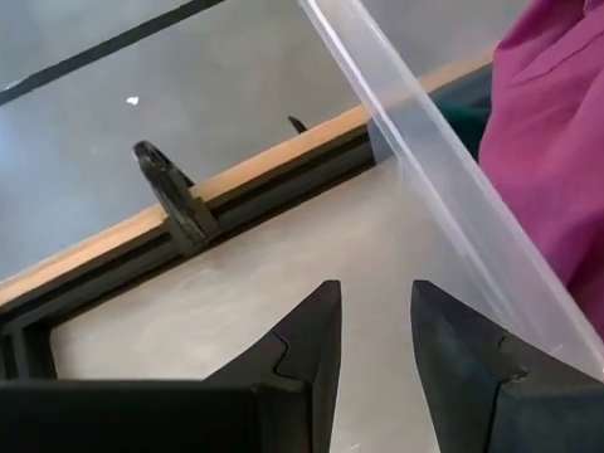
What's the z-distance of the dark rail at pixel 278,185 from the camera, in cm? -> 25.6
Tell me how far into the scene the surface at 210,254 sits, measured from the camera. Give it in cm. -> 25.7
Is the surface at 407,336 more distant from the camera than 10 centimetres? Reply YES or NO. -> YES
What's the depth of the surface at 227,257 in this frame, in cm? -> 25.4
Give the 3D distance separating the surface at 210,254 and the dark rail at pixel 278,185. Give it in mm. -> 60
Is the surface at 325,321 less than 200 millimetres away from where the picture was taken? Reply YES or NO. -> YES
